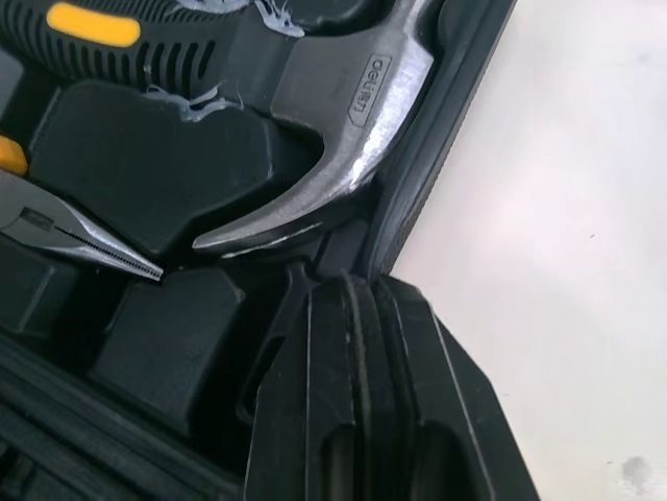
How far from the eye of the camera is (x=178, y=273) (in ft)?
0.355

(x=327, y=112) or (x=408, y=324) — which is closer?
(x=408, y=324)

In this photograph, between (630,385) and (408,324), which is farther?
(630,385)

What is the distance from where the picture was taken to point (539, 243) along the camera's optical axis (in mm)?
118

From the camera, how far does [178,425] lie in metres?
0.097

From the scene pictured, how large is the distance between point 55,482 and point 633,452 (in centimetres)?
14.1

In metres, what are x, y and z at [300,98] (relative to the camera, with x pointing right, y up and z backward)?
(-0.008, 0.038, -0.103)

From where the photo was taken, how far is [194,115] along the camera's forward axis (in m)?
0.112

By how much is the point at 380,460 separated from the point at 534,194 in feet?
0.319

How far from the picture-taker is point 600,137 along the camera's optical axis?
12.4cm

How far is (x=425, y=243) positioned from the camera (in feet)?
0.402

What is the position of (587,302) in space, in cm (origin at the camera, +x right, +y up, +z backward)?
(7.1, -1.5, -11.2)

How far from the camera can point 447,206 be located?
0.125 meters

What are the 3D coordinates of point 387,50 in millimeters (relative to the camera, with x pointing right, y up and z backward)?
(13, 47, -95)

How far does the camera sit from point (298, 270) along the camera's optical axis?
0.367 ft

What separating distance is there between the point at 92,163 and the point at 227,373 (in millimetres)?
75

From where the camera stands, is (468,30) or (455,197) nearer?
(468,30)

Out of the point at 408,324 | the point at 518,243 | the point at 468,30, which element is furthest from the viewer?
the point at 518,243

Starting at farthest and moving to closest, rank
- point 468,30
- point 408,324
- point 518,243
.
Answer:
1. point 518,243
2. point 468,30
3. point 408,324

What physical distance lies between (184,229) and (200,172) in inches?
0.61

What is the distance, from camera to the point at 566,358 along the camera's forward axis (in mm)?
109

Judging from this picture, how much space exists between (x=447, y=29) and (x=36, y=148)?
0.129 meters
